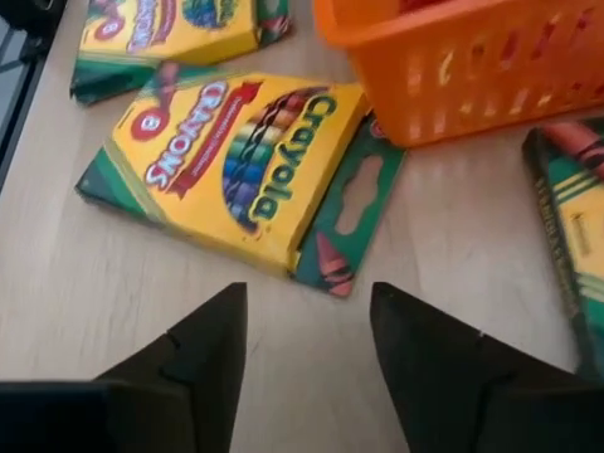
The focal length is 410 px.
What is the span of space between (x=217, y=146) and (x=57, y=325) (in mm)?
91

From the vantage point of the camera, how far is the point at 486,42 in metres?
0.096

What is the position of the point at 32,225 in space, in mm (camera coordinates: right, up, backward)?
(-122, 0, -173)

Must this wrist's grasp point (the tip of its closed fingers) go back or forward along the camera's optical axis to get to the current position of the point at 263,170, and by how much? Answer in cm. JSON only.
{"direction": "forward", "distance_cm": 3.2}

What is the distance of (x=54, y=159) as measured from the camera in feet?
0.624

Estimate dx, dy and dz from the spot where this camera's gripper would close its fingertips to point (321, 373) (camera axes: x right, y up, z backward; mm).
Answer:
(4, -22, -5)

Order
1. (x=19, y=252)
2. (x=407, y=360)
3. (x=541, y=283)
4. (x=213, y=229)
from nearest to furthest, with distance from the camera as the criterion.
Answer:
(x=407, y=360)
(x=541, y=283)
(x=213, y=229)
(x=19, y=252)

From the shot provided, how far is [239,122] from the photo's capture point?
15.6 centimetres

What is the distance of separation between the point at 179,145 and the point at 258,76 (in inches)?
1.70

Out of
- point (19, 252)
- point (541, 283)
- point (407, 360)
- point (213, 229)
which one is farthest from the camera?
point (19, 252)

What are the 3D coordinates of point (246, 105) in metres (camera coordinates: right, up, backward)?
(-0.022, 0.048, -0.159)

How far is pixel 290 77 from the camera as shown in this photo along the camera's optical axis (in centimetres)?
16.0

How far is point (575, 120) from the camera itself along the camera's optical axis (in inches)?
4.66

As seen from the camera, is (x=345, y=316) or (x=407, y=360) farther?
(x=345, y=316)

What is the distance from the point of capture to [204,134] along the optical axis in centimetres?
15.8

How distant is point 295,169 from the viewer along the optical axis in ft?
0.453

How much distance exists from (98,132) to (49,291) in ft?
0.263

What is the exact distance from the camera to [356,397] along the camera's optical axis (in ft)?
0.358

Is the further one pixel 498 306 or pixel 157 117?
pixel 157 117

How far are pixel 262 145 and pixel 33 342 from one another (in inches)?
4.48

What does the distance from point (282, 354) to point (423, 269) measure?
0.048m

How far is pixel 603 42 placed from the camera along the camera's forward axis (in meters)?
0.102

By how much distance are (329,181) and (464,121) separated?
4.5 cm

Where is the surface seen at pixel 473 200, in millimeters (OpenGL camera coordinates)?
(51, 8, -125)

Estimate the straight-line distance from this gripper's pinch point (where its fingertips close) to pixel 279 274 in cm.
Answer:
2.2

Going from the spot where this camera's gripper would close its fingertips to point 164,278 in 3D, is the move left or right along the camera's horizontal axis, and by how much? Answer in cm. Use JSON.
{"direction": "left", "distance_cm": 5.1}
